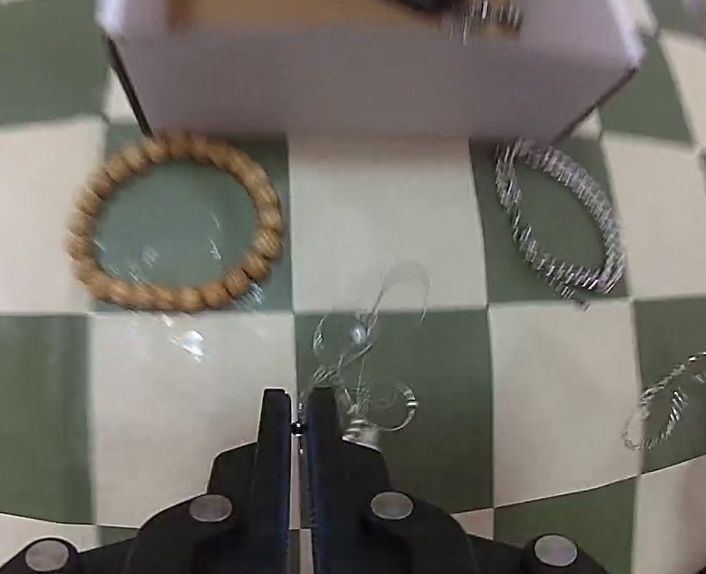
Range to the open white box located at column 375, row 81? A rough figure will do. Reply in plain English.
About 16 centimetres.

What depth would a depth sensor at the camera report for pixel column 577, row 503? A rough figure will do. Reply in plain English.
About 20 centimetres from the camera.

Estimate how far from the lens pixel column 446, row 99 is. A rough figure will do. Reply in plain English.
Maybe 18 centimetres.

Taking 31 centimetres as the threshold, is pixel column 310, row 170 beyond it from the camera?
No

Where along the depth axis is pixel column 116, row 538, counting from the camera? A rough figure will do. Reply in plain English.
The depth is 16 centimetres.

From the camera's point of view, is pixel column 374, row 200 more than 30 centimetres away?
No

